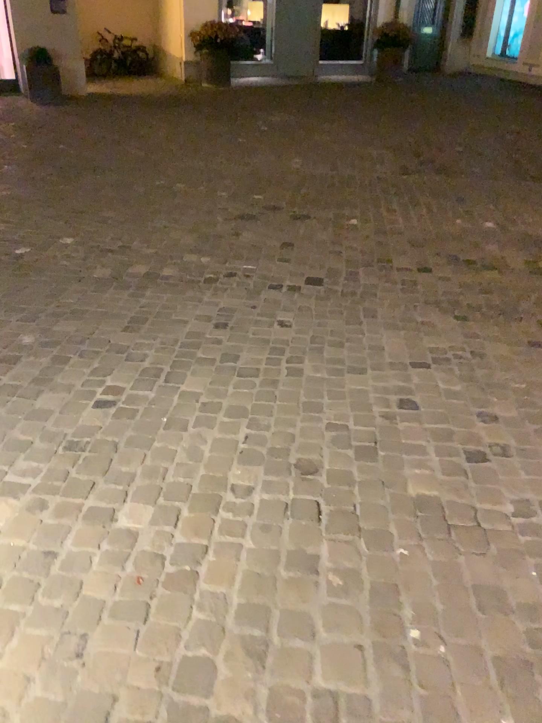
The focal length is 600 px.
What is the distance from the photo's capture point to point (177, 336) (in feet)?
9.58

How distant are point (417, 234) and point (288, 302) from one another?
4.97 feet

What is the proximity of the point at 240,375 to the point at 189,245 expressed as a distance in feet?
5.61

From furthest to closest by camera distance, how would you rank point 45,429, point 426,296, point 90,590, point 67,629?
point 426,296 > point 45,429 > point 90,590 > point 67,629

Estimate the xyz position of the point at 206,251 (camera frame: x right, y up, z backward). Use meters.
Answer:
(-0.42, 0.68, -3.97)

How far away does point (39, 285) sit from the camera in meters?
3.44

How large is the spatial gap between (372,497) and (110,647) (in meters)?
0.91

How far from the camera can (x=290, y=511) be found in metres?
1.88

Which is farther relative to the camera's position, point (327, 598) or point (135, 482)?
point (135, 482)

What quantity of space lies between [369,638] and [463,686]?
23 cm

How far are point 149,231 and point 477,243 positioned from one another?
2310 mm

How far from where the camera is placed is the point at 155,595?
5.17 ft

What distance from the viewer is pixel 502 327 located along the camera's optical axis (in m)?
3.15

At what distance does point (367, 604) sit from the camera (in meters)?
1.59

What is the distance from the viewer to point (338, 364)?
2725mm

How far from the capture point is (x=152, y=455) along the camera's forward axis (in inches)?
83.0

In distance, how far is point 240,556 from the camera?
5.62ft

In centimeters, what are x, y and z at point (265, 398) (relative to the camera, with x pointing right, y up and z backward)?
(-2, -18, -246)

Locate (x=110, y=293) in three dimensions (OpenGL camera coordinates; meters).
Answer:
(-0.89, 0.33, -3.35)

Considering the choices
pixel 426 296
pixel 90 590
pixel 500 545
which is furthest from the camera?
pixel 426 296

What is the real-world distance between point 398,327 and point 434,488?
4.09 ft

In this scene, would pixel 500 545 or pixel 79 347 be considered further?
pixel 79 347

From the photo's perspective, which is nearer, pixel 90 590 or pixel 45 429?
pixel 90 590
